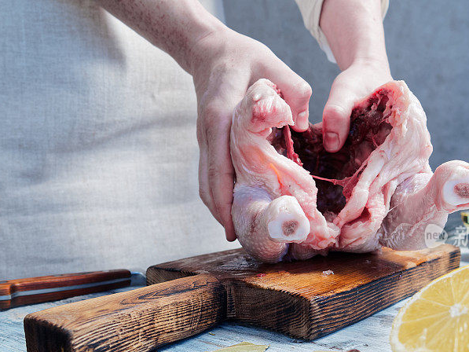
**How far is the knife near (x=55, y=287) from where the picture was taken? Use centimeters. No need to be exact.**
50 centimeters

